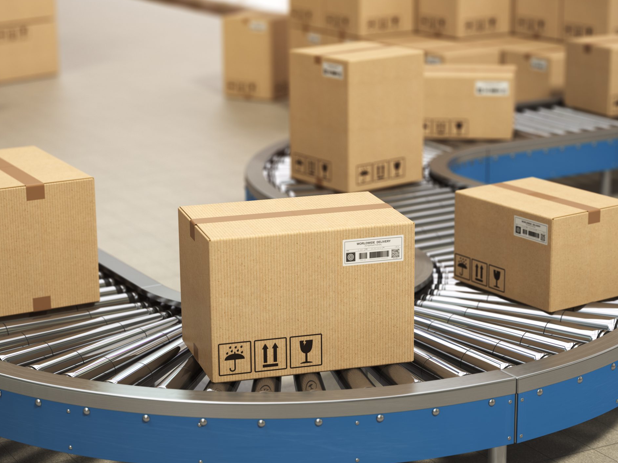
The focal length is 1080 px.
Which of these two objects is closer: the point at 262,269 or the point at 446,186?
the point at 262,269

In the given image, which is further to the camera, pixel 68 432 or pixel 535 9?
pixel 535 9

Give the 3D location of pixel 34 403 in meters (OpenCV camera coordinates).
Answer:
(-0.79, 0.50, 3.09)

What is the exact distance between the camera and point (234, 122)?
343 inches

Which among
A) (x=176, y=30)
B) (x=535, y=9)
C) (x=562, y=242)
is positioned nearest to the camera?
(x=562, y=242)

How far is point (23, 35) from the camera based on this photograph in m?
10.00

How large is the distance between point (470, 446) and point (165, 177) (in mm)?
4415

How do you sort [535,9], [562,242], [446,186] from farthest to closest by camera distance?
[535,9] > [446,186] > [562,242]

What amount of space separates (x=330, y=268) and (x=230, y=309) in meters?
0.31

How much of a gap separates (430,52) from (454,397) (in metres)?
5.01

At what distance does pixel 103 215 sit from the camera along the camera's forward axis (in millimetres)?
6347

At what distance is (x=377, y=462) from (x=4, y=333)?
135 cm

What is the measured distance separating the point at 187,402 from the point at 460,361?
2.99ft

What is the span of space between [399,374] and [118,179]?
426 cm

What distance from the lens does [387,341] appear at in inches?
127

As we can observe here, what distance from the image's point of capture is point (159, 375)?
10.8ft

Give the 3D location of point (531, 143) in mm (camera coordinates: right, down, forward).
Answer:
(1217, -482, 5996)

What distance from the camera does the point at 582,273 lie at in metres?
3.65

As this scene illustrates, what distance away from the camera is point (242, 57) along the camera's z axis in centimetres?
938

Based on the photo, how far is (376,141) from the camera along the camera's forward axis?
5071 mm

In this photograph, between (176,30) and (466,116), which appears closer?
(466,116)

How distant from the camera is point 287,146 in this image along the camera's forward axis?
6.07 m

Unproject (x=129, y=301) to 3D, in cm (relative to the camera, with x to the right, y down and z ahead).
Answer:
(-65, 25, 392)
